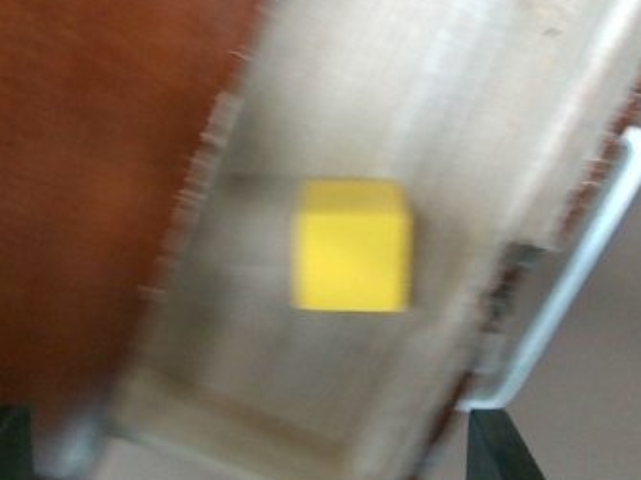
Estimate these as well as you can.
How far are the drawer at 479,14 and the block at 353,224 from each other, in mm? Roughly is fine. 119
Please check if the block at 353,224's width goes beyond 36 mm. yes
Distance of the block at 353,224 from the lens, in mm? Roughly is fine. 332
